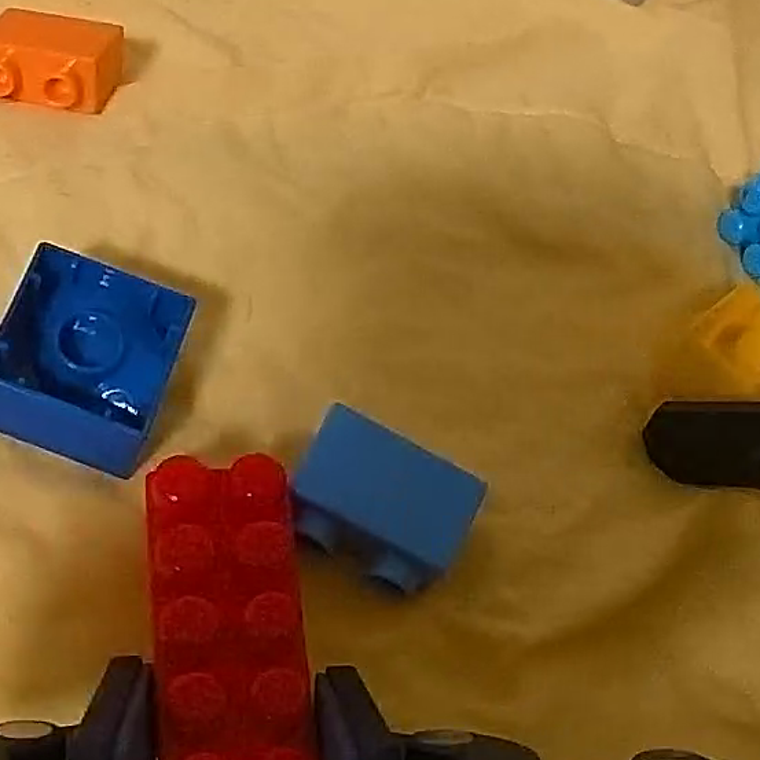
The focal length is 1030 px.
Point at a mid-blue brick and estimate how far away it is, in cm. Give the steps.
Position in the image: (386, 499)
Opposite edges: (297, 460), (461, 550)
Size in the image = sqrt((461 - 297)^2 + (550 - 460)^2) = 187 px
True size: about 3.2 cm
Depth = focal length * true size / size in the image = 1030 * 3.2 / 187 = 17.6 cm
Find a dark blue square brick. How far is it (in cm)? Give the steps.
Position in the image: (87, 374)
Opposite edges: (47, 453), (115, 265)
Size in the image = sqrt((115 - 47)^2 + (453 - 265)^2) = 200 px
True size: about 3.6 cm
Depth = focal length * true size / size in the image = 1030 * 3.6 / 200 = 18.5 cm
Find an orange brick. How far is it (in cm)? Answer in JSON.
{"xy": [48, 59], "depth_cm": 21.8}
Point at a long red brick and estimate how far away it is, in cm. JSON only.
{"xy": [234, 663], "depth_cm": 14.2}
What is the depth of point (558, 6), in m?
0.283
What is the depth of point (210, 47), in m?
0.249
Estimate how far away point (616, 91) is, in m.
0.267
